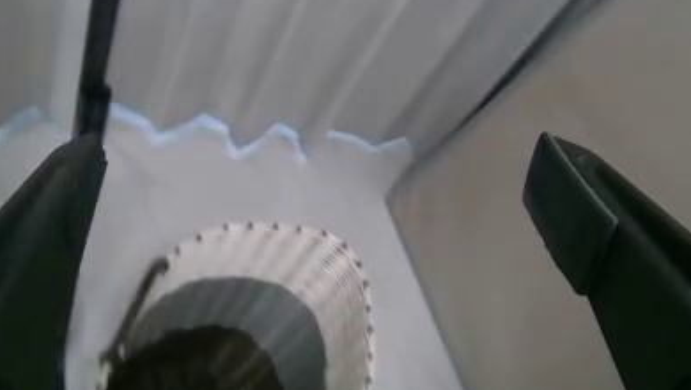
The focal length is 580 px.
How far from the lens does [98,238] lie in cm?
117.9

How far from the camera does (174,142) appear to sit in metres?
1.403

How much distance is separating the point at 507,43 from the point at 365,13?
0.428 meters

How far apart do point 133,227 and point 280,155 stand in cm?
47.3

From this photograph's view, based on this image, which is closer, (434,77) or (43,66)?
(43,66)

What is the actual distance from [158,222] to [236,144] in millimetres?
331

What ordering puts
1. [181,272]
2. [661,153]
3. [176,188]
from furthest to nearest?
[176,188] → [661,153] → [181,272]

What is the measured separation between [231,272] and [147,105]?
0.646m

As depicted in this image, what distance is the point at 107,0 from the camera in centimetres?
39.7

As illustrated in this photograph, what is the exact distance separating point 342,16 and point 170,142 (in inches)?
20.79

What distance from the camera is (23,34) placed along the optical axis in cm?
105.9

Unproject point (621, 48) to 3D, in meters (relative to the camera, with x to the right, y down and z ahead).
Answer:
(0.526, -0.284, 1.151)

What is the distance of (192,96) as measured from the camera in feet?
4.458

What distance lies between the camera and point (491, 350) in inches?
53.39

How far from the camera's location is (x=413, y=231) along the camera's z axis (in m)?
1.580

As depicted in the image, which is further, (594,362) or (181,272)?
(594,362)

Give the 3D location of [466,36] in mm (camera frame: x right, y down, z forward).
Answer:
(293, -391, 1427)

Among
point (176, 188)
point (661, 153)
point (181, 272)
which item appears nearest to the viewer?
point (181, 272)

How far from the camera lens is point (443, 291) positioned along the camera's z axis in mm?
1484

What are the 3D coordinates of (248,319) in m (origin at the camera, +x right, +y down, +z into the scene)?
(-0.175, 0.223, 1.021)

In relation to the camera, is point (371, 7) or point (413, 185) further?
point (413, 185)

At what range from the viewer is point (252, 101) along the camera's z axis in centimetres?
138.9

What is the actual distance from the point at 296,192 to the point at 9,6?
80.7 cm
